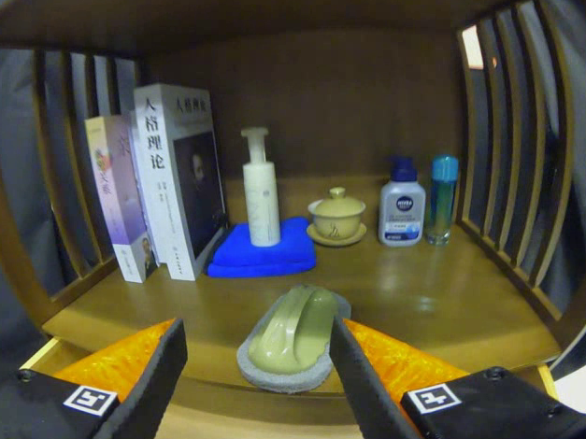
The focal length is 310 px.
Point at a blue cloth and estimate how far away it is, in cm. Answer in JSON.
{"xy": [241, 260], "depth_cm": 36.8}
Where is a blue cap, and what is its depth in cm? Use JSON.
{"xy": [445, 166], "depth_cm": 34.9}
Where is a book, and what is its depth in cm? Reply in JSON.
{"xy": [178, 155], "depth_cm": 34.1}
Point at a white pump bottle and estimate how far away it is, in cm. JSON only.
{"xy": [258, 169], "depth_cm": 39.4}
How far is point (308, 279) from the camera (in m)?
0.349
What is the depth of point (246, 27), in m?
0.371
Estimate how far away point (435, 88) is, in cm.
39.2
